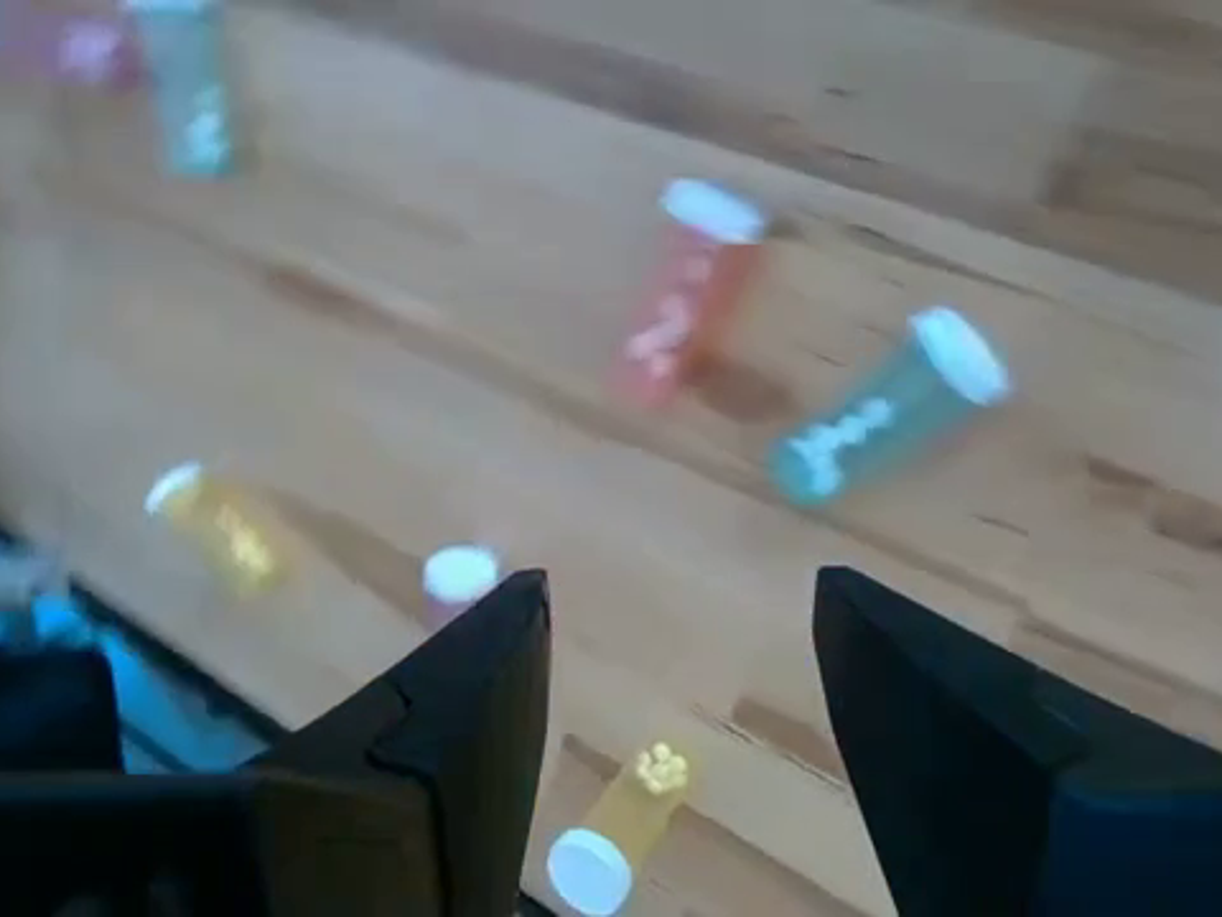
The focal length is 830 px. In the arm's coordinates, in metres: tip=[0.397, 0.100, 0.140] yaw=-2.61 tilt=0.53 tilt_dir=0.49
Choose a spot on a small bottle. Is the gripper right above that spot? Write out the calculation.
Small bottle: at (604, 849)
Going straight down, the gripper lands at: (913, 386)
Gap right in the picture ≈ -0.063 m
Gap up in the picture ≈ -0.141 m
Picture right, in the arm's axes = (cos(yaw), sin(yaw)) = (cos(-2.61), sin(-2.61)) = (-0.862, -0.507)
Picture up, in the arm's axes = (-sin(yaw), cos(yaw)) = (0.507, -0.862)
Move = gap right · picture right + gap up · picture up = -0.063 · (-0.862, -0.507) + (-0.141) · (0.507, -0.862) = (-0.017, 0.153) m
New position = tip + move = (0.397, 0.100) + (-0.017, 0.153) = (0.380, 0.253) m
Distance to move = √((-0.017)² + 0.153²) = 0.154 m
Lined up (within 0.02 m)? 0.154 ≥ 0.02, so no
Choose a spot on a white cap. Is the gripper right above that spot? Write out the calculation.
White cap: at (953, 342)
Going straight down, the gripper lands at: (913, 386)
Gap right in the picture ≈ 0.008 m
Gap up in the picture ≈ 0.012 m
Picture right, in the arm's axes = (cos(yaw), sin(yaw)) = (cos(-2.61), sin(-2.61)) = (-0.862, -0.507)
Picture up, in the arm's axes = (-sin(yaw), cos(yaw)) = (0.507, -0.862)
Move = gap right · picture right + gap up · picture up = 0.008 · (-0.862, -0.507) + 0.012 · (0.507, -0.862) = (-0.001, -0.014) m
New position = tip + move = (0.397, 0.100) + (-0.001, -0.014) = (0.396, 0.086) m
Distance to move = √((-0.001)² + (-0.014)²) = 0.014 m
Lined up (within 0.02 m)? 0.014 < 0.02, so yes
